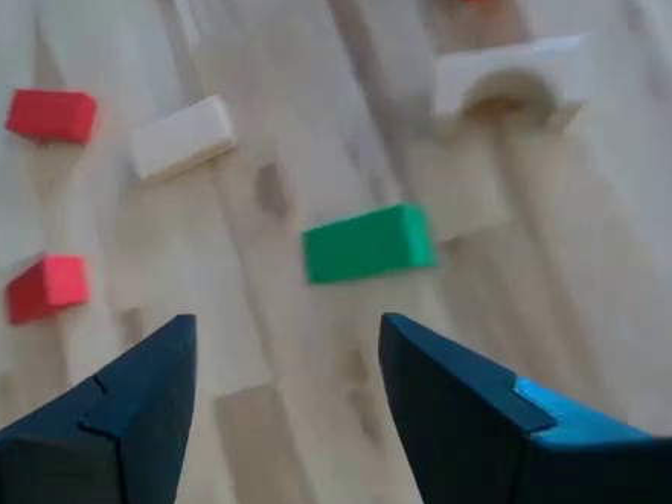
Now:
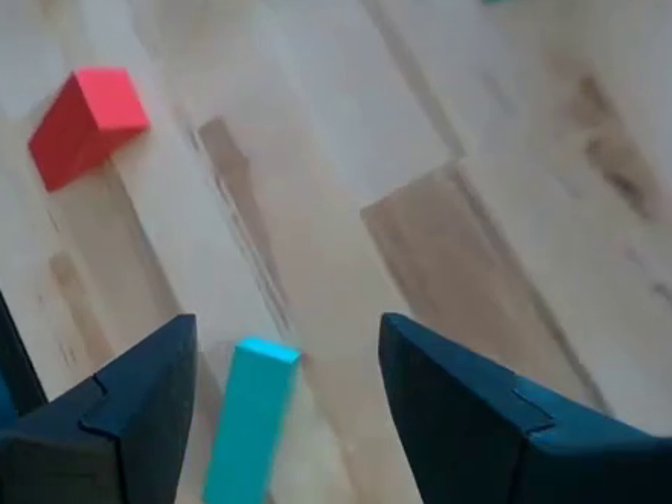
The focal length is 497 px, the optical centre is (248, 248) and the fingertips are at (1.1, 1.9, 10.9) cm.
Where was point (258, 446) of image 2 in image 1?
out of view
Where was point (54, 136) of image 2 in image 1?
[23, 291]
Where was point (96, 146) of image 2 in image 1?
[49, 308]
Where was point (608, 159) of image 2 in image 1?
[361, 407]
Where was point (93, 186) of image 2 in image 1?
[42, 331]
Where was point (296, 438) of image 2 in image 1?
out of view
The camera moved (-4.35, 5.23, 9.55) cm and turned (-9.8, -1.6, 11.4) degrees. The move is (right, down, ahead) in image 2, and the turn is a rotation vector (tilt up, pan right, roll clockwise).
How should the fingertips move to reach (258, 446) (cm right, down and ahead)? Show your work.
Match in image 1: out of view, so can't triangulate
Depth by eye ~ 20.4 cm
Right of the camera = (x - centre x) * depth / focal length = (258 - 248) * 20.4 / 497 = 0.4 cm
Down from the camera = (y - centre y) * depth / focal length = (446 - 248) * 20.4 / 497 = 8.1 cm
Offset = (right, down, depth) - fingertips = (0.4, 8.1, 20.4) - (1.1, 1.9, 10.9) = (-0.7, 6.2, 9.5) cm
Would the fingertips close on that exact spot? no
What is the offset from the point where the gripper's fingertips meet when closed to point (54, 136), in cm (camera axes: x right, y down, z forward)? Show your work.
Match in image 1: (23, 291)
Lens distortion: small
Corrected for the turn = (23, 291) rotated by (9.8, 1.6, -11.4) degrees = (45, 248)
Parallax in y = 248 - 136 = 112 px
Pixels from centre = 248 - 248 = 0 px
Depth = (focal length * move down - pixels from centre * move ahead) / parallax = (497 * 5.23 - 0 * 9.55) / 112 = (2599.31 - 0) / 112 = 2599.31 / 112 = 23.2 cm
Right of the camera = (x - centre x) * depth / focal length = (54 - 248) * 23.2 / 497 = -9.1 cm
Down from the camera = (y - centre y) * depth / focal length = (136 - 248) * 23.2 / 497 = -5.2 cm
Offset = (right, down, depth) - fingertips = (-9.1, -5.2, 23.2) - (1.1, 1.9, 10.9) = (-10.2, -7.1, 12.3) cm
Would the fingertips close on that exact spot? no
